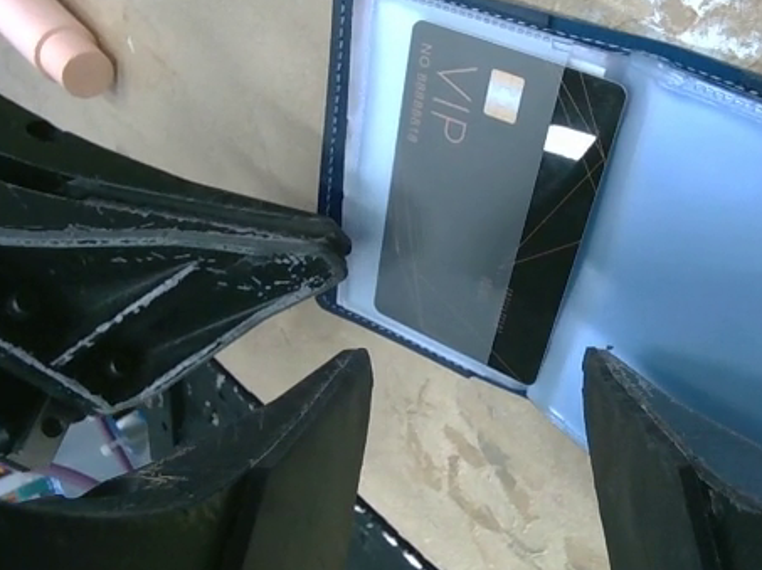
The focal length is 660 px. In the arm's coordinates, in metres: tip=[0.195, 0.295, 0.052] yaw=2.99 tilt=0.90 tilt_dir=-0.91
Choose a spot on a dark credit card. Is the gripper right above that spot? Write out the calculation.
Dark credit card: at (505, 131)
Going straight down, the gripper lands at: (552, 328)
Gap right in the image ≈ -0.008 m
Gap up in the image ≈ 0.049 m
Image right, in the arm's axes = (cos(yaw), sin(yaw)) = (cos(2.99), sin(2.99)) = (-0.989, 0.151)
Image up, in the arm's axes = (-sin(yaw), cos(yaw)) = (-0.151, -0.989)
Move = gap right × image right + gap up × image up = -0.008 × (-0.989, 0.151) + 0.049 × (-0.151, -0.989) = (0.001, -0.050) m
Goal = tip + move = (0.195, 0.295) + (0.001, -0.050) = (0.196, 0.245) m
Length of the move = √(0.001² + (-0.050)²) = 0.050 m
Lined up (within 0.02 m)? 0.050 ≥ 0.02, so no
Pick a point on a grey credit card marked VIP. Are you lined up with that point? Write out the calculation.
Grey credit card marked VIP: at (478, 98)
Going straight down, the gripper lands at: (552, 328)
Gap right in the image ≈ -0.014 m
Gap up in the image ≈ 0.057 m
Image right, in the arm's axes = (cos(yaw), sin(yaw)) = (cos(2.99), sin(2.99)) = (-0.989, 0.151)
Image up, in the arm's axes = (-sin(yaw), cos(yaw)) = (-0.151, -0.989)
Move = gap right × image right + gap up × image up = -0.014 × (-0.989, 0.151) + 0.057 × (-0.151, -0.989) = (0.005, -0.058) m
Goal = tip + move = (0.195, 0.295) + (0.005, -0.058) = (0.200, 0.237) m
Length of the move = √(0.005² + (-0.058)²) = 0.058 m
Lined up (within 0.02 m)? 0.058 ≥ 0.02, so no
